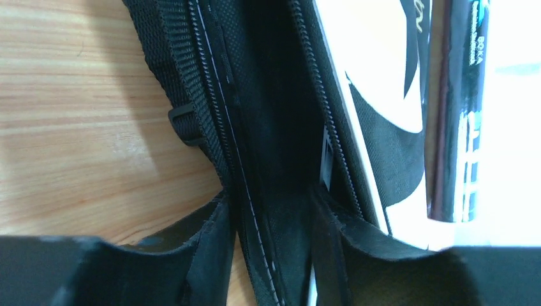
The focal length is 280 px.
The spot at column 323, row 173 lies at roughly 5 inches from the camera.
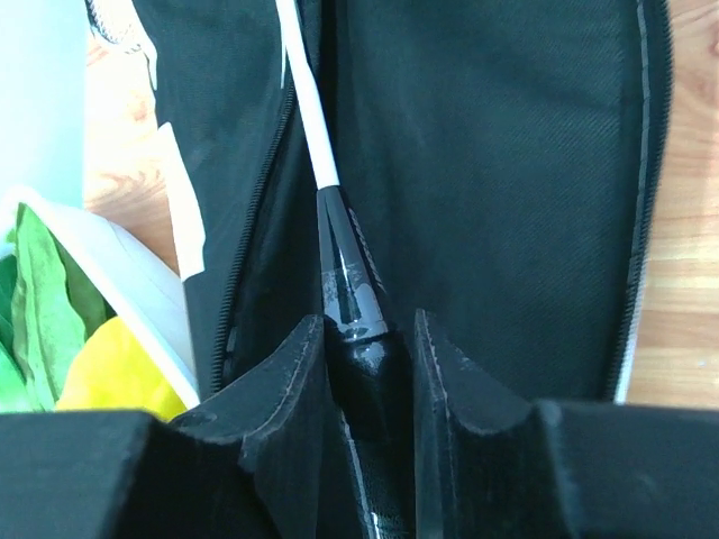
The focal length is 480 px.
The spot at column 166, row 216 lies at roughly 15 inches from the camera.
